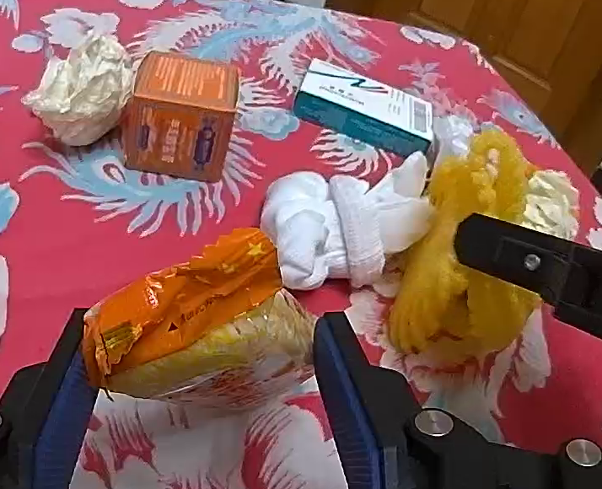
How much further away from here is the point at (x=192, y=147) than the point at (x=89, y=427)?
It's 3.1 in deeper.
checking depth order, the point at (x=231, y=247) or the point at (x=421, y=208) nearer the camera?
The point at (x=231, y=247) is closer to the camera.
Which of these two is further from the camera: the point at (x=424, y=478), the point at (x=228, y=13)?
The more distant is the point at (x=228, y=13).
From the camera's point of view, is the point at (x=442, y=482) more than 4.6 in away? Reply YES or NO.
NO
How far from the point at (x=89, y=427) is the point at (x=192, y=147)?
Approximately 5.4 in.
